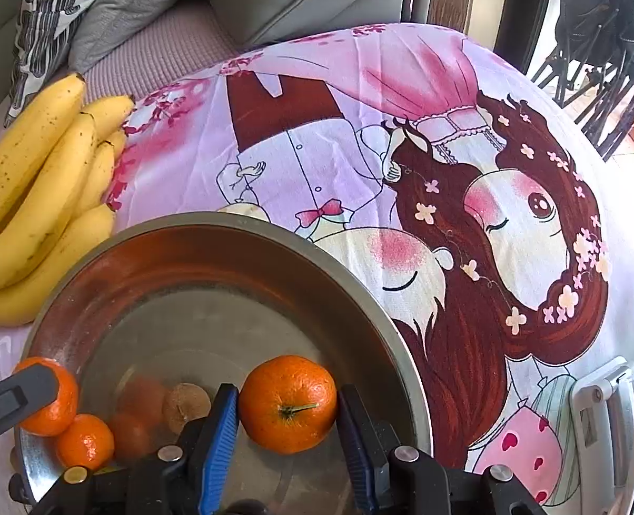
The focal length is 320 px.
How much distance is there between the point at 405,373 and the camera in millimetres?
115

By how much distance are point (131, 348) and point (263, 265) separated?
0.096 metres

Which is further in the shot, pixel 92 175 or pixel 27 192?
pixel 92 175

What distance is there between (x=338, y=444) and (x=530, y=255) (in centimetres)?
14.9

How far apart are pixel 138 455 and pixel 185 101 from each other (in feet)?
0.940

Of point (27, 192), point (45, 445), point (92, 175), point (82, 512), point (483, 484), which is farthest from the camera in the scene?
point (92, 175)

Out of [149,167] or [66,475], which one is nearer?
[66,475]

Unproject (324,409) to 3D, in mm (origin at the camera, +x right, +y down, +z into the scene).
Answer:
(3, 51, 101)

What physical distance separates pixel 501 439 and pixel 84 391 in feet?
0.799

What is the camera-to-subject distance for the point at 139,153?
9.26 inches

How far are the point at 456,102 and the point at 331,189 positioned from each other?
13.6cm

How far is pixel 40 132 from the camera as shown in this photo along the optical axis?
13.4 cm

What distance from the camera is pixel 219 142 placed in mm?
224

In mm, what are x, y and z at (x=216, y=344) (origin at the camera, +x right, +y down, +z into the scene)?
(-52, 45, 159)

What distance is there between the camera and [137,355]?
16.0 centimetres

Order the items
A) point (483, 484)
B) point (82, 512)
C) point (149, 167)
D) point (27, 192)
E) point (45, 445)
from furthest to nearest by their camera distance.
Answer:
1. point (149, 167)
2. point (27, 192)
3. point (45, 445)
4. point (483, 484)
5. point (82, 512)

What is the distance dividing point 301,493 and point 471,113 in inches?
10.70

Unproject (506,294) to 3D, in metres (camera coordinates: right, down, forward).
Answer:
(0.104, 0.016, 0.153)

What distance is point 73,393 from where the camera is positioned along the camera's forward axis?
11.1 cm

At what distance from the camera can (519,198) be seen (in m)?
0.176

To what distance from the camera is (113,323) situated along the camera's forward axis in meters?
0.166

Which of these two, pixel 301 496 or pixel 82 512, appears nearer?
pixel 82 512

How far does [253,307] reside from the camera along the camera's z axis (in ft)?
0.534
